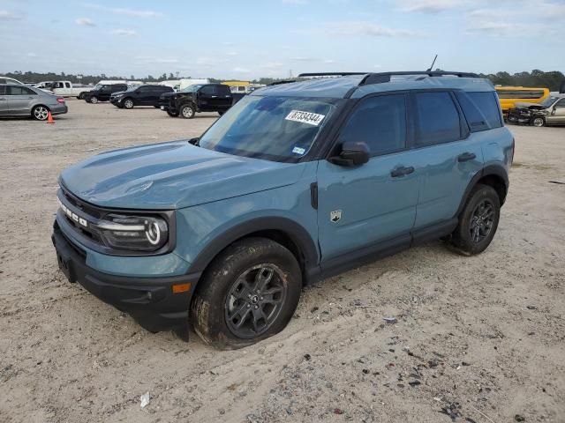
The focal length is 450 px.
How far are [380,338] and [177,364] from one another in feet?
4.72

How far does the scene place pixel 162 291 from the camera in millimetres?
2658

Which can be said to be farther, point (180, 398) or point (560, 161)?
point (560, 161)

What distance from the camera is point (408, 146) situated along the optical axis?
3900mm

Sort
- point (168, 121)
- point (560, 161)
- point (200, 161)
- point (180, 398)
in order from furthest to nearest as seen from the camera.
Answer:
point (168, 121) → point (560, 161) → point (200, 161) → point (180, 398)

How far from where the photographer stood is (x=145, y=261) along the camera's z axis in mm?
2656

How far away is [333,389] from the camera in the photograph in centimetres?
272

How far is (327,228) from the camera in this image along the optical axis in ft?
11.0

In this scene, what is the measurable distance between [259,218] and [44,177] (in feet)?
21.7

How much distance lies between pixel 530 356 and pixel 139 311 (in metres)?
2.62

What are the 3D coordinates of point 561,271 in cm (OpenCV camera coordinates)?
(280, 61, 453)

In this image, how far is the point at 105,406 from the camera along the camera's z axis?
256 cm

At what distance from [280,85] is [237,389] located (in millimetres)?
2952

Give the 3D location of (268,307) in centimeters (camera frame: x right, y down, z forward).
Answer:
(-10, 69, 327)

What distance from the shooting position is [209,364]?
116 inches

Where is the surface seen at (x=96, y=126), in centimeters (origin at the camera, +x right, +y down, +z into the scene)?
(-718, -329, 1744)

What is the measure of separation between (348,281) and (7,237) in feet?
12.4

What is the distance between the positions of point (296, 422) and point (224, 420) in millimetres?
392

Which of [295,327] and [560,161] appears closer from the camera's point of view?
[295,327]

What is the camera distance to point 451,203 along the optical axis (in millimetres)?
4406

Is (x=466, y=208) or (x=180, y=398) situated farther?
(x=466, y=208)

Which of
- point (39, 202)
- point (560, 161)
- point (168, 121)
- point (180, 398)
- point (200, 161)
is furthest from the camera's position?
point (168, 121)

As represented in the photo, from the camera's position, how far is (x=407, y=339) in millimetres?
3281
